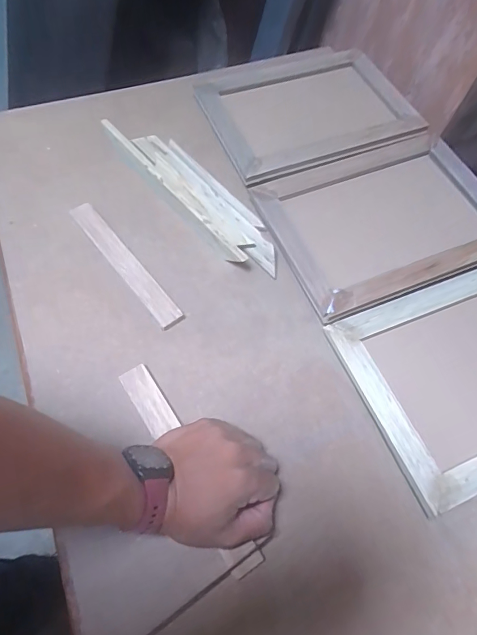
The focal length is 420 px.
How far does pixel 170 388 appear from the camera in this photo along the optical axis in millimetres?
436

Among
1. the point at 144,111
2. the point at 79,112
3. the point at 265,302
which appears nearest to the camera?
the point at 265,302

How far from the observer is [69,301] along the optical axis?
1.552 feet

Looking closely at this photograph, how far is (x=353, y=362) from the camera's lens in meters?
0.438

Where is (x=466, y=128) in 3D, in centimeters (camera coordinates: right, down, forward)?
(36.6, -30.3, 66.8)

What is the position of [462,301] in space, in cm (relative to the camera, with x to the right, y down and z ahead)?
(26.3, -1.8, 48.9)

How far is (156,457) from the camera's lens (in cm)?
35.1

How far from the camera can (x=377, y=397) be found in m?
0.423

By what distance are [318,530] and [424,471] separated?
0.373 ft

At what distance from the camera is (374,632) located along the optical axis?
35.1 centimetres

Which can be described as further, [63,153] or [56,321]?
[63,153]

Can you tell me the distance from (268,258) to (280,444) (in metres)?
0.217

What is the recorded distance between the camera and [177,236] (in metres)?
0.517

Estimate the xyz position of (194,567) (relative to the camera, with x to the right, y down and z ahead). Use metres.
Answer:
(-0.039, 0.222, 0.369)

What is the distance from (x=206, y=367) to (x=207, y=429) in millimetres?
88

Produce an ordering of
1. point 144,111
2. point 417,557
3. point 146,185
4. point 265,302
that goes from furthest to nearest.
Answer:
point 144,111
point 146,185
point 265,302
point 417,557

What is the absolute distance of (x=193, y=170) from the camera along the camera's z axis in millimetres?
556

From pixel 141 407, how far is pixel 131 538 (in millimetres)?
117

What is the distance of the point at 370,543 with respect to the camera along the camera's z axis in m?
0.383

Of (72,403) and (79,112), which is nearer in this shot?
(72,403)

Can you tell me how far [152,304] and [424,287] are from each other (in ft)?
1.040

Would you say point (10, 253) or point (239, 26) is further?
point (239, 26)

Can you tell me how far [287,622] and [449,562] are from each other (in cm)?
15.6
